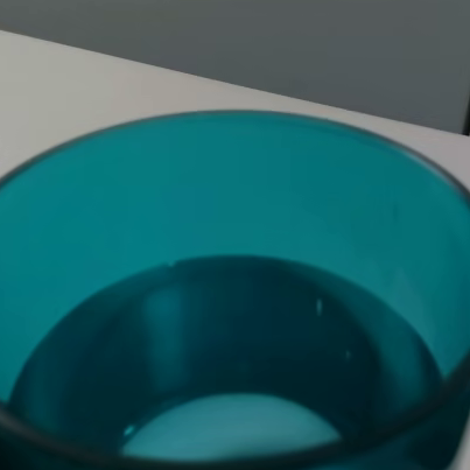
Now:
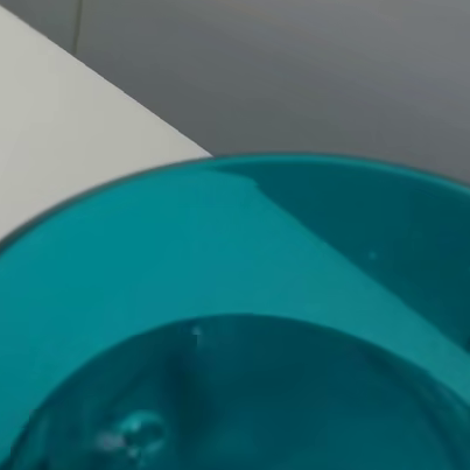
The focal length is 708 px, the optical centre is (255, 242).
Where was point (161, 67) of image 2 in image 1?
[70, 13]
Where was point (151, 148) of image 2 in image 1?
[64, 59]
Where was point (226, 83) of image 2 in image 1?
[136, 2]
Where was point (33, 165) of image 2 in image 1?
out of view
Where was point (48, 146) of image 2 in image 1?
out of view
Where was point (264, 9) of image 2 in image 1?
out of view
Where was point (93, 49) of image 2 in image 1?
[3, 24]
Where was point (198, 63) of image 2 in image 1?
out of view
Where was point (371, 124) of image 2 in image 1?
out of view
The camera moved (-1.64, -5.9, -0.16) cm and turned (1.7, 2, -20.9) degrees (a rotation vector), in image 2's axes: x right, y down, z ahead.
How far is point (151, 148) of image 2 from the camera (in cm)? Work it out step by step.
Match in image 1: (64, 59)
Lens distortion: small
Corrected for the turn = (64, 59) rotated by (-1.7, -2, 20.9) degrees = (114, 19)
Shift in y = 19 - 148 = -129 px
Pixels from centre = 19 - 242 = -223 px
Depth = (focal length · move down - pixels from centre · move ahead) / shift = (708 · (-5.9) - (-223) · (-0.16)) / (-129) = (-4177.2 - 35.68) / (-129) = -4212.88 / (-129) = 32.7 cm
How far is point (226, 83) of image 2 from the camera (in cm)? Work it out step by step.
Match in image 1: (136, 2)
Lens distortion: small
Corrected for the turn = (136, 2) rotated by (-1.7, -2, 20.9) degrees = (202, -7)
Shift in y = -7 - 83 = -90 px
Pixels from centre = -7 - 242 = -249 px
Depth = (focal length · move down - pixels from centre · move ahead) / shift = (708 · (-5.9) - (-249) · (-0.16)) / (-90) = (-4177.2 - 39.84) / (-90) = -4217.04 / (-90) = 46.9 cm
